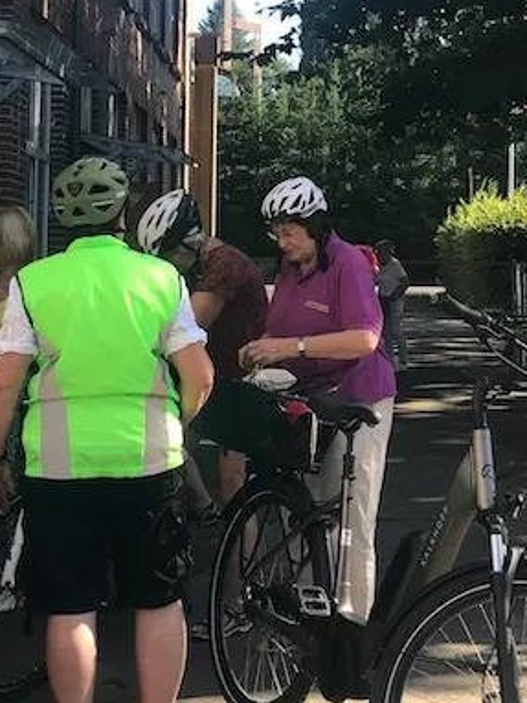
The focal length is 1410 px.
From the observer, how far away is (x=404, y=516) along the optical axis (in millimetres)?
7934

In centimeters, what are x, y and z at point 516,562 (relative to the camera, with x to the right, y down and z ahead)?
(59, 49, 337)

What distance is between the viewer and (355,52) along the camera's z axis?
52.2 feet

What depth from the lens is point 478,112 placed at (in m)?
13.7

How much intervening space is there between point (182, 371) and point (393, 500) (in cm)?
488

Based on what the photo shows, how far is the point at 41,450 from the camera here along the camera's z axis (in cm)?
371

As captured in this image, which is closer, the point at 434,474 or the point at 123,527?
the point at 123,527

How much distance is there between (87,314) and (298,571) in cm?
116

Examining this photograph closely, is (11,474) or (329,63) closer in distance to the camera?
(11,474)

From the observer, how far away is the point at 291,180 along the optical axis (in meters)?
4.81

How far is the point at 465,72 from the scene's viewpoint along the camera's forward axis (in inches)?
520

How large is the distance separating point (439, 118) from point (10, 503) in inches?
424

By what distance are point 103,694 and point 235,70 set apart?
117ft

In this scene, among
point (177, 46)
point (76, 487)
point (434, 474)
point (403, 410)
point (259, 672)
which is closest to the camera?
point (76, 487)

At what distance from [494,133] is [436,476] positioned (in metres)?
6.10

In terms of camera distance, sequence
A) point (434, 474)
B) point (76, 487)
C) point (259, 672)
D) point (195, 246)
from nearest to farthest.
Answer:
1. point (76, 487)
2. point (259, 672)
3. point (195, 246)
4. point (434, 474)

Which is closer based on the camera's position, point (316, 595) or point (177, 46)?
point (316, 595)

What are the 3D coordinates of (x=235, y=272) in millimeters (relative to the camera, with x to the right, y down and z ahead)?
(-109, -315, 5593)

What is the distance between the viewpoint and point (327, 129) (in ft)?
167

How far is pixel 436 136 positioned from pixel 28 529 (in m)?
11.5

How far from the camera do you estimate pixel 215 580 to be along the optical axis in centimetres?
465

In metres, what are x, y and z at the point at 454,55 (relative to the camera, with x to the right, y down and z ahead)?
(1.85, -2.85, 13.41)

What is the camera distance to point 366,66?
15.1 metres
